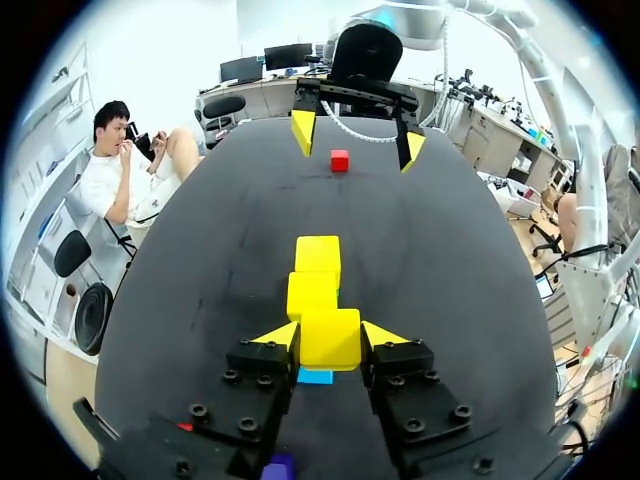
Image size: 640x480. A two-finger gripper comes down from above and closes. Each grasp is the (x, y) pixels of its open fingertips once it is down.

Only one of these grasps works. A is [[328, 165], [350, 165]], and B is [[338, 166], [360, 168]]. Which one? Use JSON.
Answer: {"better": "A", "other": "finger_hits_object"}

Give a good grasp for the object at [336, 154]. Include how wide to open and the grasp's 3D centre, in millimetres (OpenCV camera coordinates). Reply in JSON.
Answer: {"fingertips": [[326, 164], [353, 165]], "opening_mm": 51, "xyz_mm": [19, -148, 373]}

